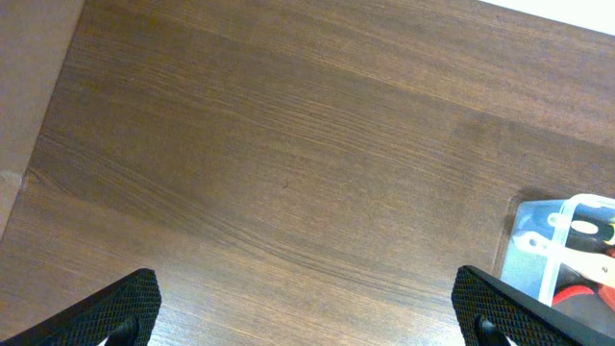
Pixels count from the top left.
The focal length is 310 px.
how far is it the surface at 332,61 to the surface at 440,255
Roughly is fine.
296mm
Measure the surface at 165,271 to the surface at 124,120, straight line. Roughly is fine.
218mm
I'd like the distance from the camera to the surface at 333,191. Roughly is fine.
416mm
